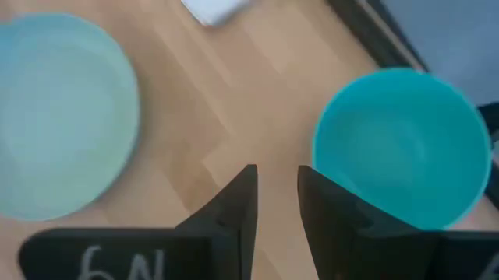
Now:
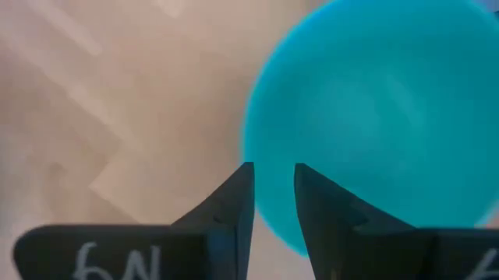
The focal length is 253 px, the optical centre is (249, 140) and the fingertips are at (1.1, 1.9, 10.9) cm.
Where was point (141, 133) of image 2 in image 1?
[241, 133]
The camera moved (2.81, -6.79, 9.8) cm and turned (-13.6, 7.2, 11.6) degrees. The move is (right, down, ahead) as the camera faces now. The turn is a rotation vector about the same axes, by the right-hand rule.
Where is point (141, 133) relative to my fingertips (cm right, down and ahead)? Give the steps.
In image 1: (241, 133)
Lens distortion: small
With the camera's turn undone = (241, 133) rotated by (13.6, -7.2, -11.6) degrees = (201, 76)
Disparity in x = 201 − 141 = 60 px
Pixels from centre = 201 − 249 = -48 px
Depth = (focal length × move right − pixels from centre × move ahead) ÷ disparity = (253 × 2.81 − (-48) × 9.8) ÷ 60 = (710.93 − (-470.4)) ÷ 60 = 1181.33 ÷ 60 = 19.7 cm
Right of the camera = (x − centre x) × depth ÷ focal length = (141 − 249) × 19.7 ÷ 253 = -8.4 cm
Down from the camera = (y − centre y) × depth ÷ focal length = (133 − 140) × 19.7 ÷ 253 = -0.5 cm
Offset = (right, down, depth) − fingertips = (-8.4, -0.5, 19.7) − (1.1, 1.9, 10.9) = (-9.5, -2.4, 8.8) cm
If I closed now, would that point be between the fingertips? no
